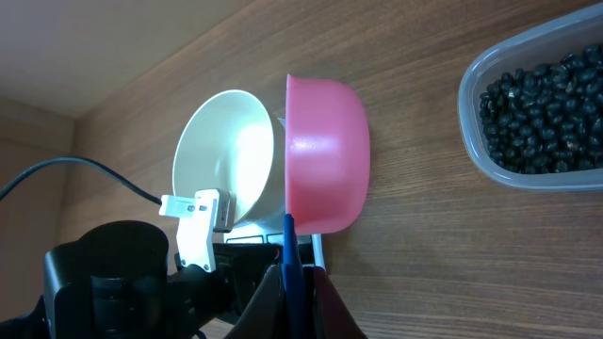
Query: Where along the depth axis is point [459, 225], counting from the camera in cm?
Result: ~29.0 centimeters
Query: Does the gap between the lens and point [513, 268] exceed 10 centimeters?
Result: Yes
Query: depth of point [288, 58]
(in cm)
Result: ~46.3 centimeters
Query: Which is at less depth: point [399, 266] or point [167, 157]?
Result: Point [399, 266]
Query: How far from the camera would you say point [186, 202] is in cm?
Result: ~29.6 centimeters
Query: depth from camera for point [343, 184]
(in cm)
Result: ~11.2 centimeters
